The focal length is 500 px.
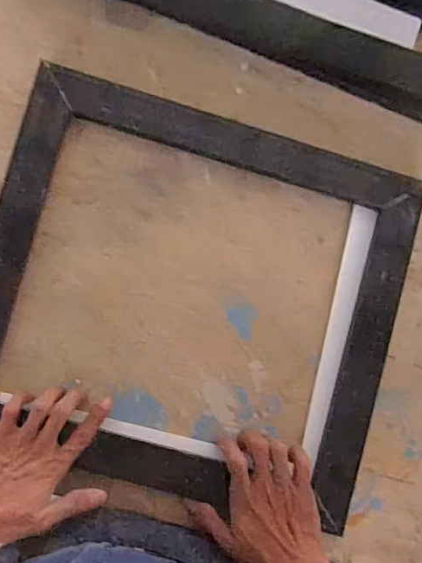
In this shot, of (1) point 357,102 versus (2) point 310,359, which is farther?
(1) point 357,102

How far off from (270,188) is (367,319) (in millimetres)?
189

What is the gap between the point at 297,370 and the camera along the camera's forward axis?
1.885 ft

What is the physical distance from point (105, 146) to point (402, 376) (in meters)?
0.43

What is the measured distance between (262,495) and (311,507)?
5.2cm

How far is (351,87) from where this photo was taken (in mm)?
651

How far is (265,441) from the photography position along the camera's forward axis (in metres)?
0.52

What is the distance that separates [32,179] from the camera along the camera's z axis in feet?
1.79

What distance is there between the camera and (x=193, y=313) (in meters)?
0.56

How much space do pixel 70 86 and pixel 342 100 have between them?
318 mm

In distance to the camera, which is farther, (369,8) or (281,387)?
(369,8)

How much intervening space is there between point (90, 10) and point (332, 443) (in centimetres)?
56.8

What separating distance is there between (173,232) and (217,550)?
0.35 metres

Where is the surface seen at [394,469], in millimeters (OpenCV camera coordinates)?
(211, 222, 575)

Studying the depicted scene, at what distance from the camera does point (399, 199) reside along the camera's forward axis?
604 millimetres

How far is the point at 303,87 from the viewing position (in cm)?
62.7

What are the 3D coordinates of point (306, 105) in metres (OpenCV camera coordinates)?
(0.109, -0.202, 0.622)

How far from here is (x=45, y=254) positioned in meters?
0.55

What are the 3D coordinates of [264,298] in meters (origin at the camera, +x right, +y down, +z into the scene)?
(0.059, 0.024, 0.585)

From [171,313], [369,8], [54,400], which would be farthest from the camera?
[369,8]

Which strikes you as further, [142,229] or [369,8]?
[369,8]

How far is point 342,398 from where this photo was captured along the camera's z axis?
0.57m

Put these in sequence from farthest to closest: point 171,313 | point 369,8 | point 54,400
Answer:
point 369,8 > point 171,313 > point 54,400
